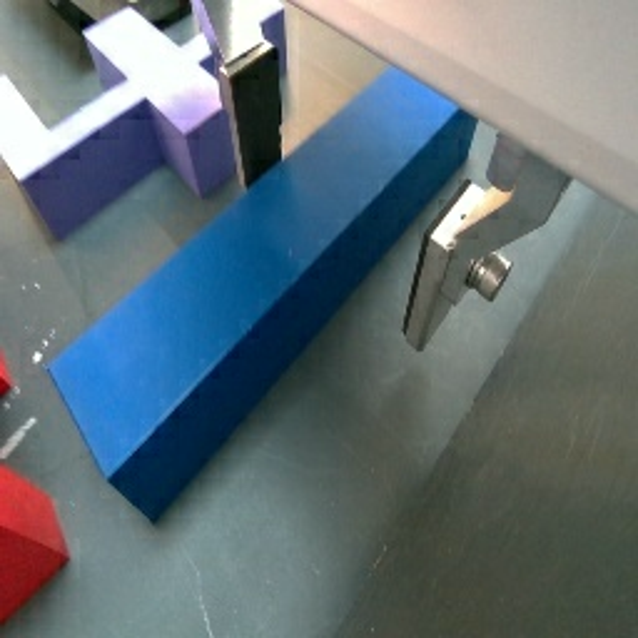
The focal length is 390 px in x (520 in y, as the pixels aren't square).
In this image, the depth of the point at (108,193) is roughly 0.195 meters.
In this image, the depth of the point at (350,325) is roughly 0.165 meters.
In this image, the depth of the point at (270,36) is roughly 0.225 meters.
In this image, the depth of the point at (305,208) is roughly 0.143 meters.
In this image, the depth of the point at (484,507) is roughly 0.107 meters.
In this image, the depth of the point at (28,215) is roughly 0.196 meters.
